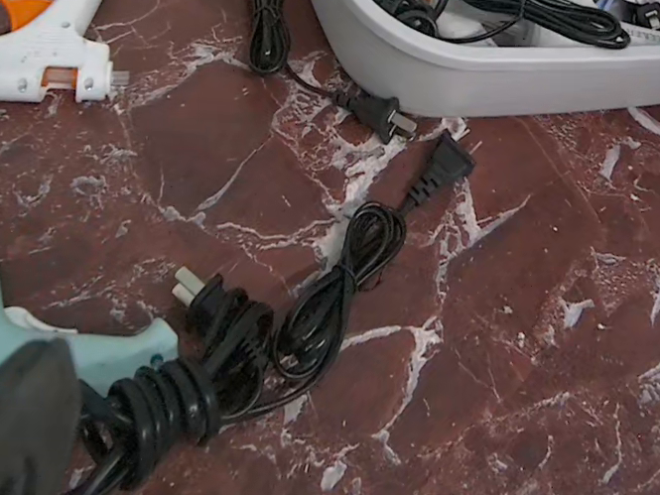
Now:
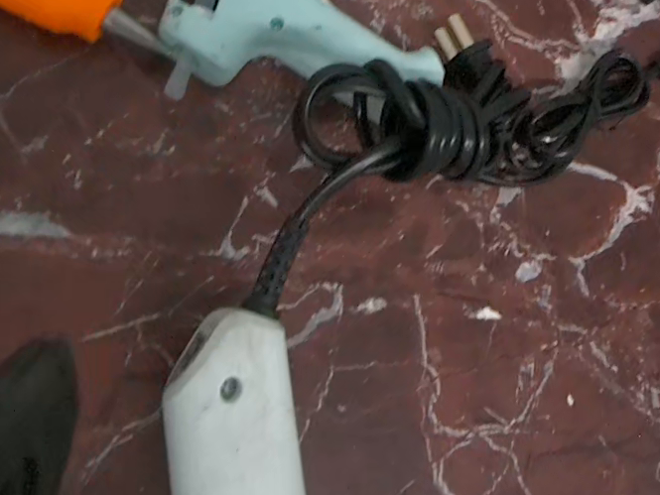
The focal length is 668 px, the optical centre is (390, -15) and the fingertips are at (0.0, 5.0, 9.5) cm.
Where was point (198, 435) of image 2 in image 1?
out of view
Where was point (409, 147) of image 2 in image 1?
[130, 451]
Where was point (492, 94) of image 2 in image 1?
[223, 333]
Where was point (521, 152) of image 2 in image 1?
[290, 361]
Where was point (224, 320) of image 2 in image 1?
out of view
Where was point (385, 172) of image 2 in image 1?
[118, 485]
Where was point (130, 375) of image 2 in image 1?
out of view
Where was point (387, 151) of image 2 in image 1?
[110, 467]
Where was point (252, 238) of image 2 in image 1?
out of view
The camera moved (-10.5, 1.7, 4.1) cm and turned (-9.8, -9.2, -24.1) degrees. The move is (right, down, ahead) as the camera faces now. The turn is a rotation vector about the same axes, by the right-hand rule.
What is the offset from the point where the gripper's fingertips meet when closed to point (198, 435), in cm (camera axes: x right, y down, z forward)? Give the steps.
In image 1: out of view, so can't triangulate
Depth by eye ~ 18.0 cm
Right of the camera ~ -5.2 cm
Down from the camera ~ 11.4 cm
From the fingertips = (right, down, depth) - fingertips = (-5.2, 11.4, 18.0) - (0.0, 5.0, 9.5) = (-5.2, 6.4, 8.5) cm
Between the fingers? no
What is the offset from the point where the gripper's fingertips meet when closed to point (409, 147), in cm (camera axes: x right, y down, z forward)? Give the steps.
In image 1: (130, 451)
Lens distortion: small
With the camera's turn undone = (130, 451) rotated by (9.8, 9.2, 24.1) degrees = (140, 177)
Parallax in x = 140 - 409 = -269 px
Pixels from centre = 140 - 390 = -250 px
Depth = (focal length * move right - pixels from centre * move ahead) / parallax = (668 * (-10.5) - (-250) * 4.1) / (-269) = (-7014 - (-1025)) / (-269) = -5989 / (-269) = 22.3 cm
Right of the camera ~ 0.6 cm
Down from the camera ~ 5.1 cm
From the fingertips = (right, down, depth) - fingertips = (0.6, 5.1, 22.3) - (0.0, 5.0, 9.5) = (0.6, 0.1, 12.8) cm
Between the fingers? no
